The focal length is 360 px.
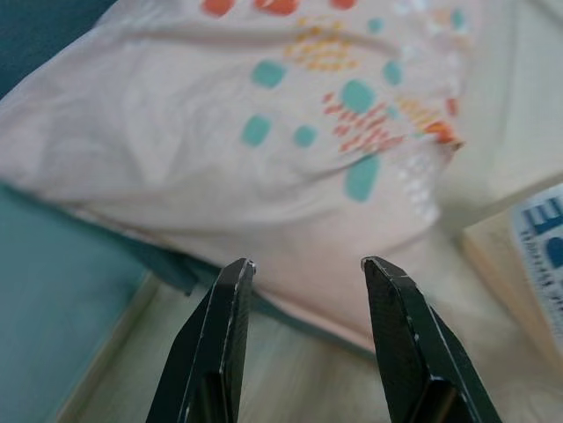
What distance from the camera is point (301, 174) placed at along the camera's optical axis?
259mm

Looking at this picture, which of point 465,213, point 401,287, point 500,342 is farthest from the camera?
point 465,213

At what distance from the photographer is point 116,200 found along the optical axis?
0.921 feet

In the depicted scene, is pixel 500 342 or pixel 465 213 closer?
pixel 500 342

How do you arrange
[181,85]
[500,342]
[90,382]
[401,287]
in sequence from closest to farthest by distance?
1. [401,287]
2. [181,85]
3. [500,342]
4. [90,382]

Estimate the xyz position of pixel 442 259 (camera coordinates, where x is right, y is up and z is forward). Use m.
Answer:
(0.158, -0.045, 0.346)

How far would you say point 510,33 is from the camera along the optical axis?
49.0cm

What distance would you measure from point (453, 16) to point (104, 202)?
404 millimetres

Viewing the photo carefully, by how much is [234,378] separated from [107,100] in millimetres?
253

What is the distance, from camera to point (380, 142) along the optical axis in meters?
0.28

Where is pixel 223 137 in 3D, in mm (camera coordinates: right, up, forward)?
(-43, 56, 262)

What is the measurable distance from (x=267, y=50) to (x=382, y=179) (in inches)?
5.26

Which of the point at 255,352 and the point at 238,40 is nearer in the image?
the point at 238,40

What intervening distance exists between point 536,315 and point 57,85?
43.2 centimetres

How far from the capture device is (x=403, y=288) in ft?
0.28

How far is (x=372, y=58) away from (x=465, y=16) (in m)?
0.21

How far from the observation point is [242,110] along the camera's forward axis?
0.869 feet

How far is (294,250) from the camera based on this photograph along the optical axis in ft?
0.91

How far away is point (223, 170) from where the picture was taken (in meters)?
0.26

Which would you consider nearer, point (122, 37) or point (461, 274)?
point (122, 37)

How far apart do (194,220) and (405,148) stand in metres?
0.18

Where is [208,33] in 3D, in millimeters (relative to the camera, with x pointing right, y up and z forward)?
(-55, 135, 268)

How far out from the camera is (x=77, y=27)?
31.3cm
